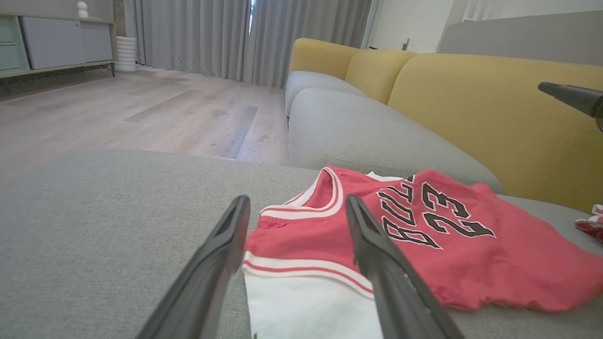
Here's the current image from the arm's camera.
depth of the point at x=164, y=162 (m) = 0.35
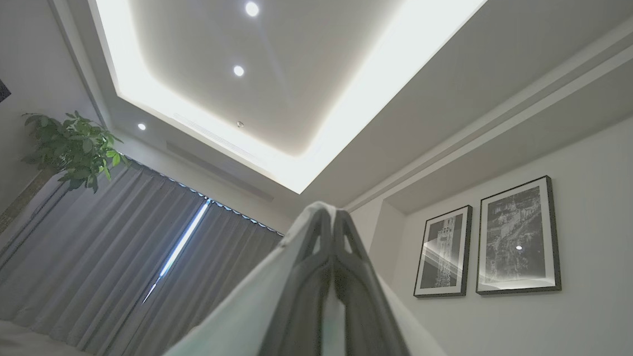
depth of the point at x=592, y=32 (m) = 1.16
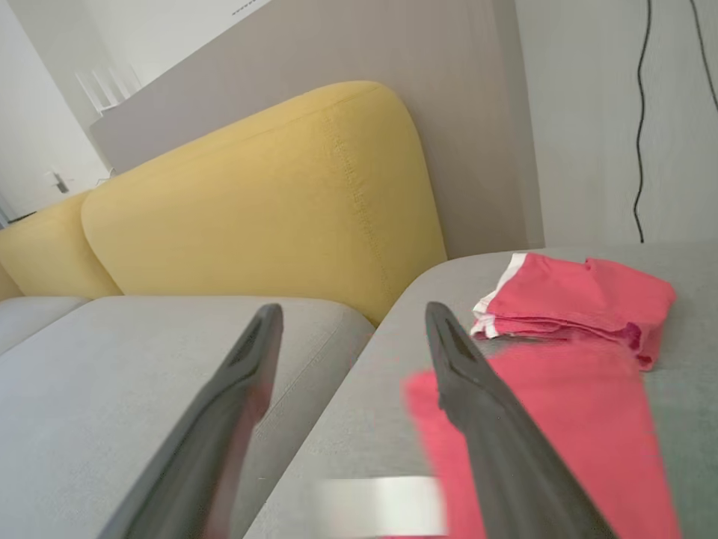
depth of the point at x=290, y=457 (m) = 0.46
